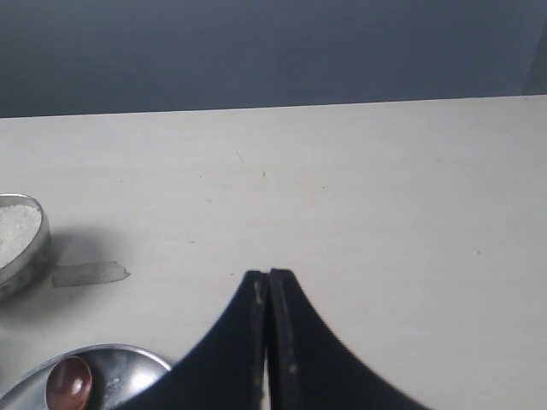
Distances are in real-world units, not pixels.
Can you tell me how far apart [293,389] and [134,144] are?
64.8 centimetres

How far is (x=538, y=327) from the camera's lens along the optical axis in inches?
14.87

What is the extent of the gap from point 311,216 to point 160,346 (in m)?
0.220

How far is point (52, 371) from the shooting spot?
37.5cm

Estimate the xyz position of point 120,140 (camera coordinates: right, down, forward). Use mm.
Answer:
(-244, -76, 678)

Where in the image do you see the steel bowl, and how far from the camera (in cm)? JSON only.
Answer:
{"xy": [18, 243], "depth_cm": 43.8}

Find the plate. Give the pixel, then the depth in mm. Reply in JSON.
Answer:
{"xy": [129, 363], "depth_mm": 380}

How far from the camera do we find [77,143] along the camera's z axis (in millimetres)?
685

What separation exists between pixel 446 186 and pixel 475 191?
33mm

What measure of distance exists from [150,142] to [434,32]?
0.635 meters

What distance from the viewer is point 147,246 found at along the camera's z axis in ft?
1.628

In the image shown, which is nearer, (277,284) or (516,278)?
(277,284)

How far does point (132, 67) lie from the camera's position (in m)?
1.010

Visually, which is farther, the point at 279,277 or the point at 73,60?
the point at 73,60

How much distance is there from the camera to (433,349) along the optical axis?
0.372 m

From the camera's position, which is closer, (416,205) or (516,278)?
(516,278)

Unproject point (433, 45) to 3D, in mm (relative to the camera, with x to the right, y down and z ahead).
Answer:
(347, -306, 914)

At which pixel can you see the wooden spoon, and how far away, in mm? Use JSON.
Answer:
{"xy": [69, 383], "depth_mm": 369}

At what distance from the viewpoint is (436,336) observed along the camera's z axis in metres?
0.381

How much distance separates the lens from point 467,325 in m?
0.386
